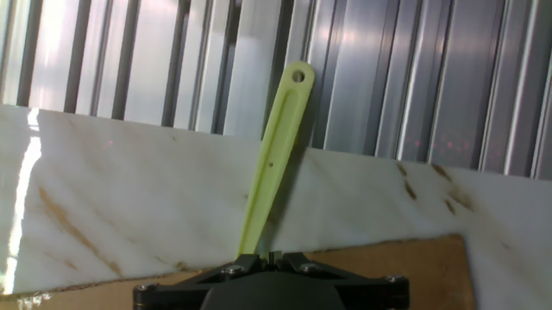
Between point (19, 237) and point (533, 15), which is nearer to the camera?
point (533, 15)

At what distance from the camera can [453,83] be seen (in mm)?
295

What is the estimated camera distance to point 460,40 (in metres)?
0.294

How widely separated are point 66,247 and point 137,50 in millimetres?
166

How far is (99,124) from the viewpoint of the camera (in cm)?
30.9

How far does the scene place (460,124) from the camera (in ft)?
0.970

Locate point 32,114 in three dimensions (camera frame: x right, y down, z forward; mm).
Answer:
(-196, -29, 312)

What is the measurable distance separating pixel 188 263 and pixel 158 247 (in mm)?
27

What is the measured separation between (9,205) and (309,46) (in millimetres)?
271

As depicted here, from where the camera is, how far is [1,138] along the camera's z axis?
12.34 inches

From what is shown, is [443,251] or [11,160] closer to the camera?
[443,251]

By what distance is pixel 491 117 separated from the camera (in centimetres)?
29.4

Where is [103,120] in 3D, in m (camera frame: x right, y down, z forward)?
(-0.138, -0.024, 0.309)

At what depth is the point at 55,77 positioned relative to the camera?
0.311 meters

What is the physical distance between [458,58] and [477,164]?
0.081 meters

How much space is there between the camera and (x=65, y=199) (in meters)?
0.311

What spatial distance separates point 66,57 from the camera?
0.311 metres

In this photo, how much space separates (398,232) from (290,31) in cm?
17.5

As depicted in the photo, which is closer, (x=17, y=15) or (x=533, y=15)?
(x=533, y=15)

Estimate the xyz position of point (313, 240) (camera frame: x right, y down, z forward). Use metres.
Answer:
(0.027, 0.069, 0.301)

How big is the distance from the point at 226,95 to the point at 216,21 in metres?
0.058
